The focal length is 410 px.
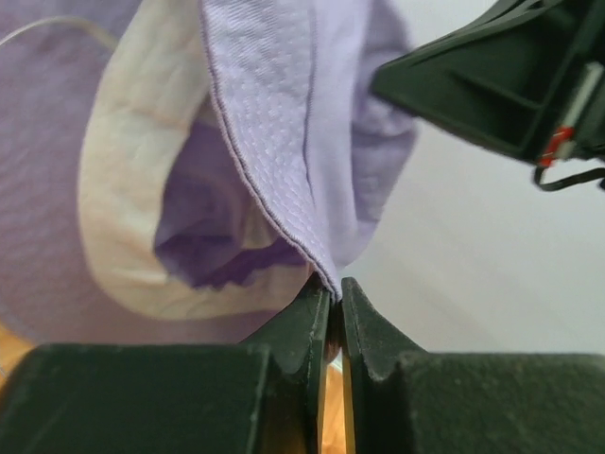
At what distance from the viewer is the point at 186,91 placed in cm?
16.6

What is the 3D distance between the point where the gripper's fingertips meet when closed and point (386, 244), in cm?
57.8

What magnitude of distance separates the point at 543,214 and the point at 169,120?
0.624 m

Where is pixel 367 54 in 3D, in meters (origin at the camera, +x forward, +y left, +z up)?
(0.176, -0.028, 0.075)

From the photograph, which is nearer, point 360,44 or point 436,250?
point 360,44

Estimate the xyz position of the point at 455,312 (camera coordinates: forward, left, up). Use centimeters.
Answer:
(70.2, -27.2, -15.2)

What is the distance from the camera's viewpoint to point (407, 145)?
201 mm

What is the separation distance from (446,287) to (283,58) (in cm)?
62.8

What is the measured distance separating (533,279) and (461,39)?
0.590 metres

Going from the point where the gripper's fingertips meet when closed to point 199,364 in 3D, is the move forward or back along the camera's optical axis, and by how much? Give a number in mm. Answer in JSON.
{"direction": "back", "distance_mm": 114}

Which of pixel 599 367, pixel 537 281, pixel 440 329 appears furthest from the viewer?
pixel 440 329

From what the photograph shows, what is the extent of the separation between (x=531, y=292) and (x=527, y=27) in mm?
589

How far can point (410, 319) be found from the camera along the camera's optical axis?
0.731 meters

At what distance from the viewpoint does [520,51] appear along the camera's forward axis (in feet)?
0.597

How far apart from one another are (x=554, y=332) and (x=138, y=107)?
2.398 ft

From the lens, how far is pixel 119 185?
167 millimetres

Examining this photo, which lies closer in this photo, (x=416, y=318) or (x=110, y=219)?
(x=110, y=219)

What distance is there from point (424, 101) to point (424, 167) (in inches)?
19.62

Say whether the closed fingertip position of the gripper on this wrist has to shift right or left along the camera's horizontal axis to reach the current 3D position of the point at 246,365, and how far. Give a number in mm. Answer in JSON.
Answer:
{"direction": "left", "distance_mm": 17}

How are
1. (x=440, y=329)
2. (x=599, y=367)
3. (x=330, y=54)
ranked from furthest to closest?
(x=440, y=329)
(x=330, y=54)
(x=599, y=367)

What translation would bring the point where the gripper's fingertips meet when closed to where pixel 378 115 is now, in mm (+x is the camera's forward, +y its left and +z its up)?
(39, -23, 71)

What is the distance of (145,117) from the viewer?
0.557 feet

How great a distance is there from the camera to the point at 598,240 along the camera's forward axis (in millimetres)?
595

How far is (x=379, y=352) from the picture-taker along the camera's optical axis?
0.250 ft

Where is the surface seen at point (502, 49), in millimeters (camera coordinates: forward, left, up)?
(180, -92, 82)

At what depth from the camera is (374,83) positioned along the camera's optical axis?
6.95 inches
